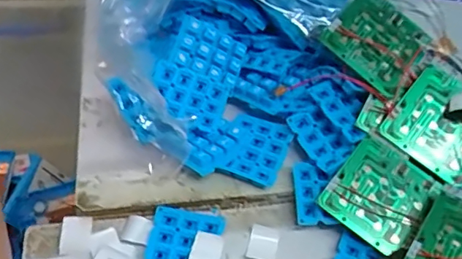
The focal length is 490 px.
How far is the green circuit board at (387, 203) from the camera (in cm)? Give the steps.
Endpoints: (340, 167), (417, 224)
Actual span ≈ 6.9 cm
Span in pixels = √((417 − 340)² + (224 − 167)²) = 96 px
Distance from the camera = focal length × actual span ÷ span in pixels = 490 × 6.9 ÷ 96 = 35.2 cm
